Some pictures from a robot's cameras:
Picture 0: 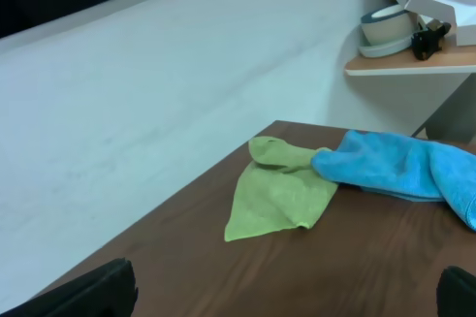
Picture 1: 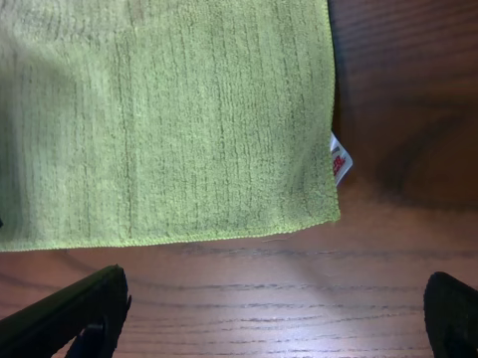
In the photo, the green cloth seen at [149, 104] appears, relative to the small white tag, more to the left.
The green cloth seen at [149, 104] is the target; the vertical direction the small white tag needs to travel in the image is up.
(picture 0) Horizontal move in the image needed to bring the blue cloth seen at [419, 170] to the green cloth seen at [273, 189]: left.
